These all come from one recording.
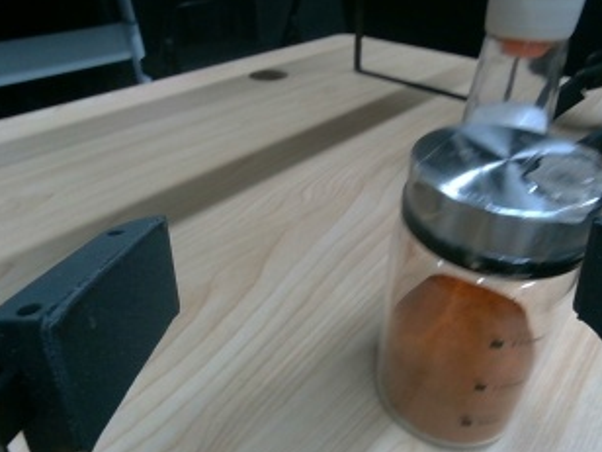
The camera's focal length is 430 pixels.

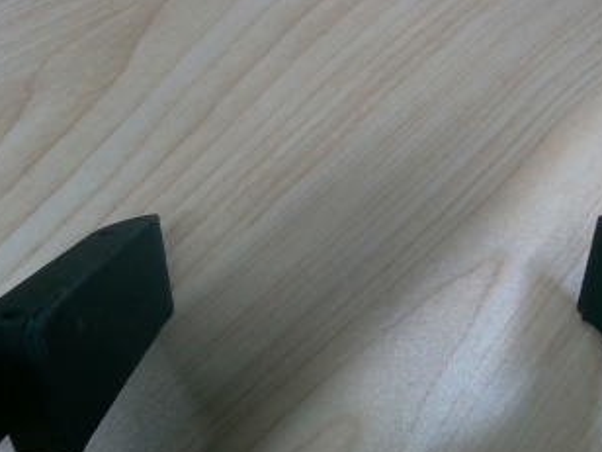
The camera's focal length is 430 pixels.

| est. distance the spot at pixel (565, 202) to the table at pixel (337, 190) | 6.7 cm |
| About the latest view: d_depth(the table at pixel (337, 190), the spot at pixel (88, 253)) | 4.8 cm |
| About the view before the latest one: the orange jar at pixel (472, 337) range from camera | 14.1 cm |
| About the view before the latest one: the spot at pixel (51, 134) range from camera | 46.0 cm |
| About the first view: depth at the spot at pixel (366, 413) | 18.9 cm |
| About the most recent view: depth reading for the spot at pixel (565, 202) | 11.6 cm |
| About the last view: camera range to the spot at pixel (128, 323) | 7.8 cm |
